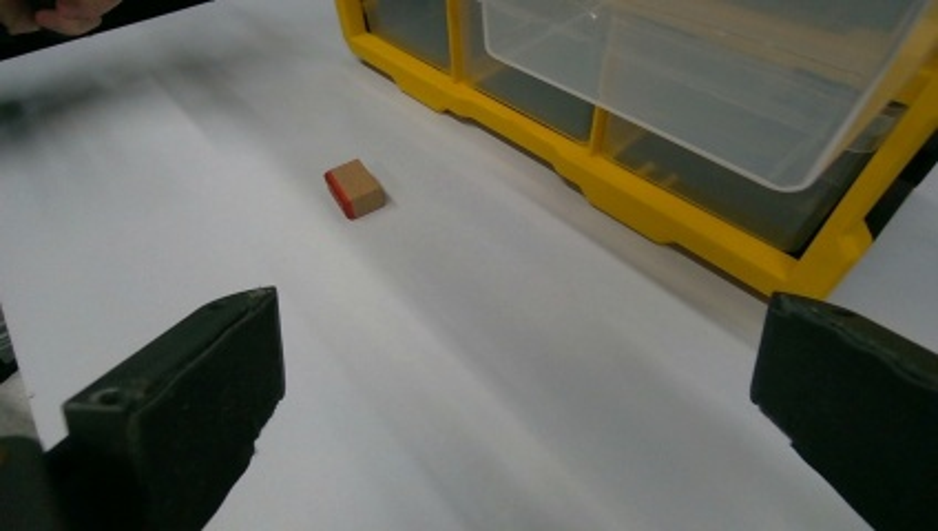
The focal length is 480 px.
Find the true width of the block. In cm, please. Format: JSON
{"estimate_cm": 2.7}
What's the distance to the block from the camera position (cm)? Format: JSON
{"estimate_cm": 29.1}
